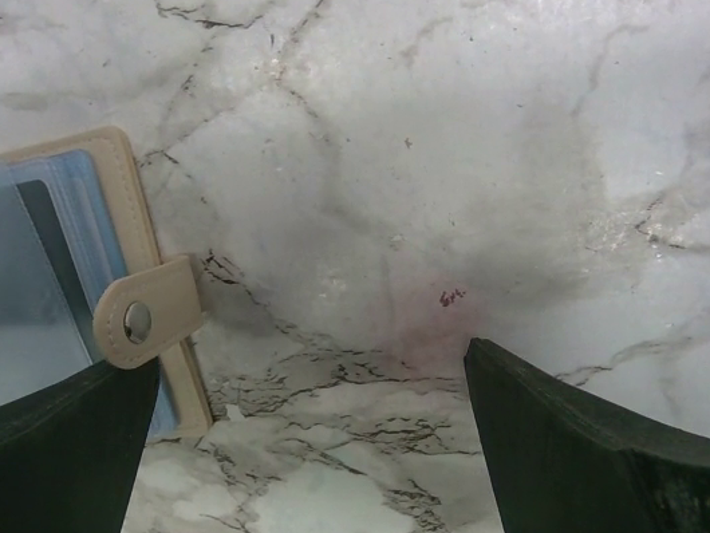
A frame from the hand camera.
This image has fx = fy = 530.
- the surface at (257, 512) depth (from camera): 186 millimetres
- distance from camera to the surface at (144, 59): 146 millimetres
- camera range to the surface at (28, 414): 89 millimetres
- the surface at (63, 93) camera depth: 153 millimetres
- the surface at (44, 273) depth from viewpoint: 158 millimetres
